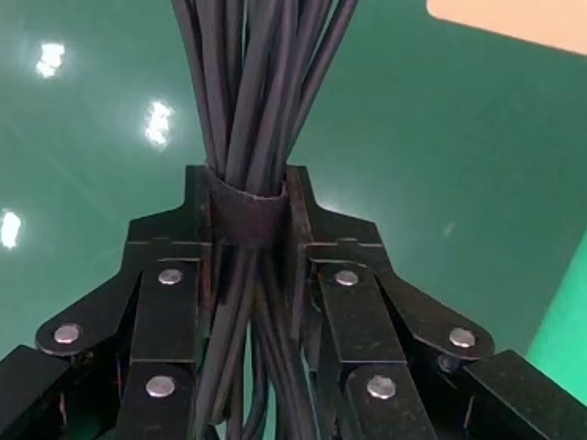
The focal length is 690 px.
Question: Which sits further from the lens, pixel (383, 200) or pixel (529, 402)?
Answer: Pixel (383, 200).

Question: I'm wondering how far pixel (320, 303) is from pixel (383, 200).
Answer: Approximately 0.408 m.

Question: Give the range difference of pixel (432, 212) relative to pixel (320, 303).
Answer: Approximately 0.377 m.

